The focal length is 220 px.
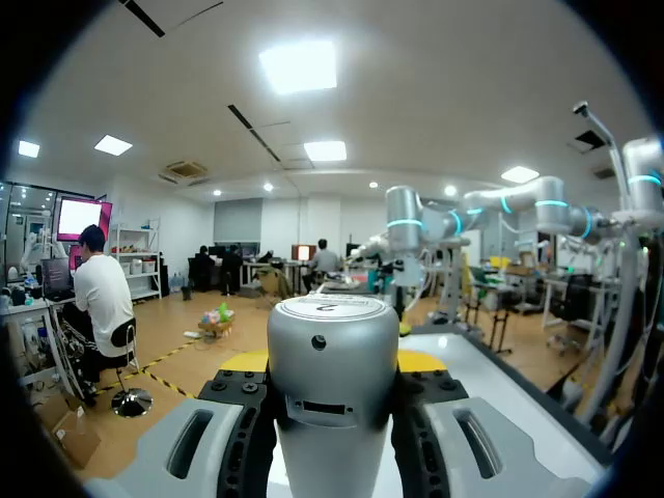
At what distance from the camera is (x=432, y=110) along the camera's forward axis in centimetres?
190.2

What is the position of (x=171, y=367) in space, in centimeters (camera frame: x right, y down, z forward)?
(-149.7, 100.4, 137.6)

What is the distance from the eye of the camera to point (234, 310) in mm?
3452

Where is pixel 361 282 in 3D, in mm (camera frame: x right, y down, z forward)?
(207, 220, 1857)

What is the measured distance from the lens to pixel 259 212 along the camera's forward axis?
514.3 cm

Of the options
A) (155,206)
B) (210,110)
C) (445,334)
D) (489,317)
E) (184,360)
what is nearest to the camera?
(445,334)

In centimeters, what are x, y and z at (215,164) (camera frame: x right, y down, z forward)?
(-219.6, -166.7, 327.0)

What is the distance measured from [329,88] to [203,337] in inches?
121.61

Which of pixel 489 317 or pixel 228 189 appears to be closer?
pixel 489 317

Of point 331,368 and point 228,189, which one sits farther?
point 228,189

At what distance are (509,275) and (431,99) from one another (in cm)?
361.8

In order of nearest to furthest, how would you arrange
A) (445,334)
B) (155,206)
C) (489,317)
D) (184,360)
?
(445,334) → (184,360) → (489,317) → (155,206)

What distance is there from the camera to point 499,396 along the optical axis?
0.938 feet

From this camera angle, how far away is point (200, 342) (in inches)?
79.40

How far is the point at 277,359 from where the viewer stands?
7.2 centimetres

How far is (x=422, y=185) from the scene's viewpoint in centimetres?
429.7

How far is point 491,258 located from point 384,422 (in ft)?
17.425

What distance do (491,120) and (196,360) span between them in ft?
13.510

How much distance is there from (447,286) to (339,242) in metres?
3.126

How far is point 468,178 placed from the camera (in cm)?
369.9

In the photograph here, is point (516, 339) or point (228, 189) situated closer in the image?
point (516, 339)

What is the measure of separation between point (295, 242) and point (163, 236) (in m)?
3.214

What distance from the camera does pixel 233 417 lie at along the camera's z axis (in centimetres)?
4.8
